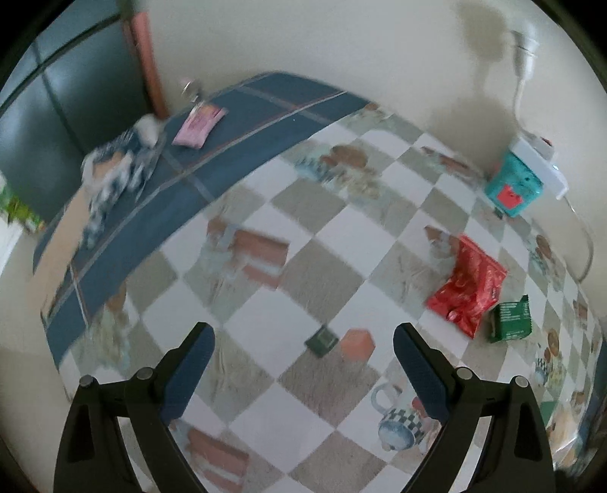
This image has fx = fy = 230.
Which lies at a shorter distance from the camera: the surface at (460, 339) or the surface at (132, 109)?
The surface at (460, 339)
Between the surface at (285, 223) and the surface at (196, 97), which is at greater depth?
The surface at (196, 97)
Would you say the surface at (177, 218) sits under 11 cm away from the camera?
No
Along the viewing direction, how far away is the surface at (405, 153) in centimeters?
30.6 cm
Is the gap between the camera and the surface at (431, 385) smaller than 2.9 cm?
No
How far off is the surface at (285, 223) from the surface at (405, 153) in centimeters?
22.5 cm
